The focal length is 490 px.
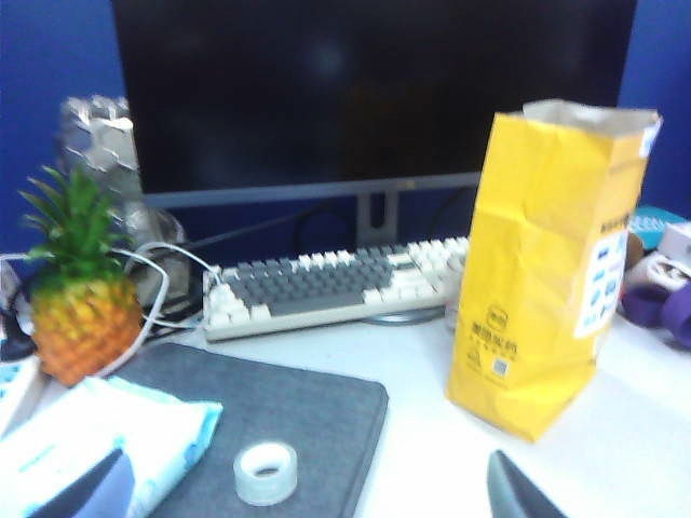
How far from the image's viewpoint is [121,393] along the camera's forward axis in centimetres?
39.9

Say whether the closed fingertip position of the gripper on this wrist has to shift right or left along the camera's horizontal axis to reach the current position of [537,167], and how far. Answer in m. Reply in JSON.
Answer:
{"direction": "right", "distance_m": 0.143}

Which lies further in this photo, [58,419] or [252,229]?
[252,229]

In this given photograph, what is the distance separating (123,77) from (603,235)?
460mm

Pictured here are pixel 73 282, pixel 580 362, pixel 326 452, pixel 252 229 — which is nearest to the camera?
pixel 326 452

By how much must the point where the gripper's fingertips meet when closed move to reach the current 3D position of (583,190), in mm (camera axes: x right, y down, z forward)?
(169, -87, 248)

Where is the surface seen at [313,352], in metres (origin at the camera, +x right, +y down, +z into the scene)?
(-0.048, 0.107, 0.571)

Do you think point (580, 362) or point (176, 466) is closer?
point (176, 466)

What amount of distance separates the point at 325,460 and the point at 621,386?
1.067 ft

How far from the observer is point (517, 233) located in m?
0.381

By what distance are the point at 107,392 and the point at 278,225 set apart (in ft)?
1.053

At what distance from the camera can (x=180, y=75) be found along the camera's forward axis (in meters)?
0.500

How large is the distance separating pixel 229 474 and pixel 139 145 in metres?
0.342

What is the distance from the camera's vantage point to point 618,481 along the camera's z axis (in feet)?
1.298

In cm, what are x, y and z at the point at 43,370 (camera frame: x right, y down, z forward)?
(-31.9, 11.3, 50.5)

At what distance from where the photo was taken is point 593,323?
407 mm

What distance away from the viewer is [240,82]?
1.699ft

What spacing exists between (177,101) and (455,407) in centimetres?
41.8

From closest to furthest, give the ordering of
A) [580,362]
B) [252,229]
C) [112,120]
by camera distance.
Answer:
[580,362]
[112,120]
[252,229]

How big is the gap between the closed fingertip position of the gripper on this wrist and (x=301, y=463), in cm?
31.6

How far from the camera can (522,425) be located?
0.434 metres

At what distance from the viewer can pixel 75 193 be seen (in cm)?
46.4

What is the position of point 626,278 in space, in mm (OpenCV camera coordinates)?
(366, 25, 663)

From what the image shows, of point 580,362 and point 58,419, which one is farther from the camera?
point 580,362

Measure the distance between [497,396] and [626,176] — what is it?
0.688 ft

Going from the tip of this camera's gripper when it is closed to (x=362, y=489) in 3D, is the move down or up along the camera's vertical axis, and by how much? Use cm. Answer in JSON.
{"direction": "down", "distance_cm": 13.9}

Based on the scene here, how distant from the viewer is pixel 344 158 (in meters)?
0.581
